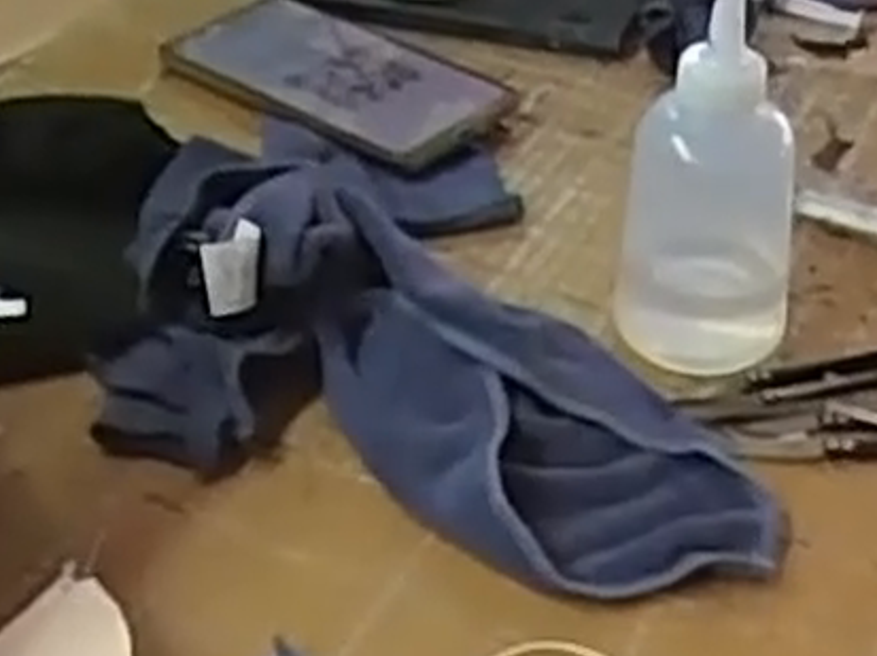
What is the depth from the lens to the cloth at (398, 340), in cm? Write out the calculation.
Edges: (141, 297), (778, 502)
True size across the line of sight ≈ 23.5 cm
Size in pixels = sqrt((778 - 141)^2 + (502 - 297)^2) = 669 px
Focal length ≈ 1650 px
Distance = focal length * true size / size in pixels = 1650 * 23.5 / 669 = 58.0 cm
